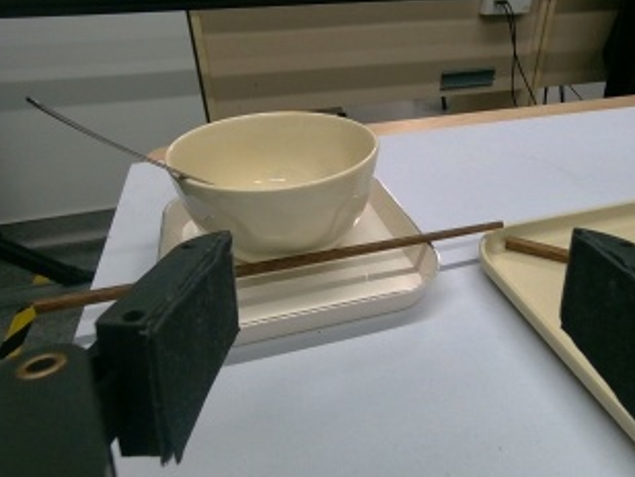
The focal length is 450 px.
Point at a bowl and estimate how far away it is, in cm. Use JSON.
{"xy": [284, 163], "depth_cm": 31.3}
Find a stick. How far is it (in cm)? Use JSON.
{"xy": [518, 245], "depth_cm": 27.4}
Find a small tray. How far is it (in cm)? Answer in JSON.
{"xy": [397, 278], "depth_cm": 25.8}
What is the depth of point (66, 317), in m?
1.12
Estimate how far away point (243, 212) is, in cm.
21.6
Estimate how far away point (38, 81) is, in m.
1.18
